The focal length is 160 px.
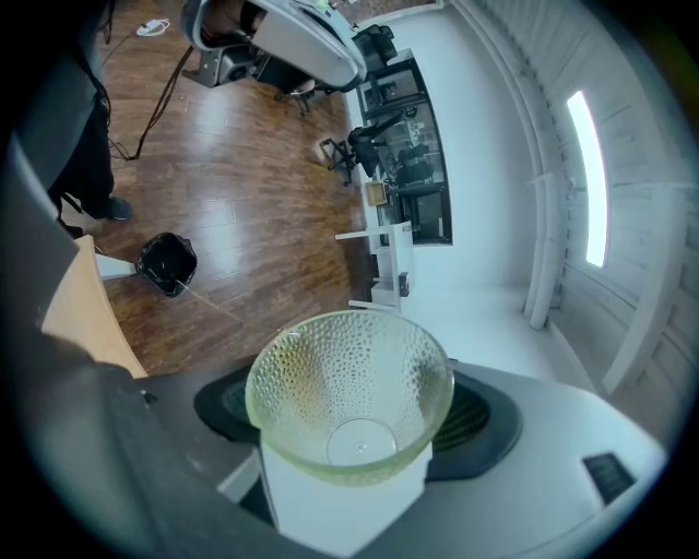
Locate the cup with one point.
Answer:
[351, 388]

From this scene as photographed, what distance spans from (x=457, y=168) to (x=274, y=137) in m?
2.040

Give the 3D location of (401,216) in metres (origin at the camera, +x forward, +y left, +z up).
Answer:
(2.357, -0.790, 0.871)

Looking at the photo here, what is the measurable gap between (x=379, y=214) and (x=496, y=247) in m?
1.737

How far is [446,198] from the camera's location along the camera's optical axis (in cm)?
189.1

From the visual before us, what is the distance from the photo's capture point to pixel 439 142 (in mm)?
1659

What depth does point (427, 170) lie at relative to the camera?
75.89 inches

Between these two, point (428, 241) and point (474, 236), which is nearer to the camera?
point (474, 236)

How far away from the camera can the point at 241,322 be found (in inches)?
34.88

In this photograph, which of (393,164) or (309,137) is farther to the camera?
(393,164)

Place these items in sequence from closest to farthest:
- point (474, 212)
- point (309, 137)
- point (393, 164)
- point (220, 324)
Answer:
point (220, 324) < point (309, 137) < point (474, 212) < point (393, 164)

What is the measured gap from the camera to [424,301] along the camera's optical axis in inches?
82.04

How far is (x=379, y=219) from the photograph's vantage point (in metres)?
2.571

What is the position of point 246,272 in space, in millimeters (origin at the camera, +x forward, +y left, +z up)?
(930, 635, 12)

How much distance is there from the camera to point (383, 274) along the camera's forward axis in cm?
254.2

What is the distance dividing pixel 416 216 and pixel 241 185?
2180 mm

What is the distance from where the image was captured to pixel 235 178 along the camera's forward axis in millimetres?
831

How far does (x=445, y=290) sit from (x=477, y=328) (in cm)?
75.6

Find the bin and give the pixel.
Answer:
(166,264)
